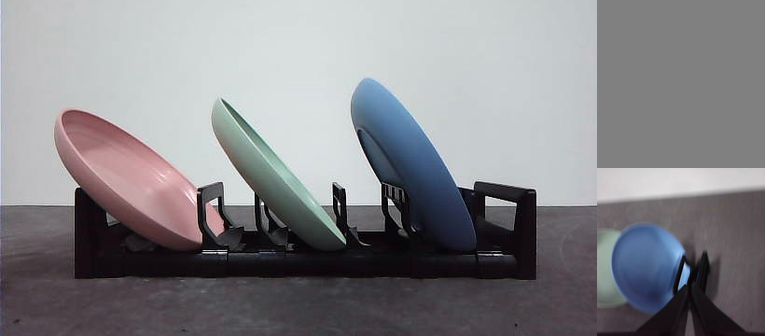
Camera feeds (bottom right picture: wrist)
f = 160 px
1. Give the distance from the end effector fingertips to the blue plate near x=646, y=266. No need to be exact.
253 millimetres.
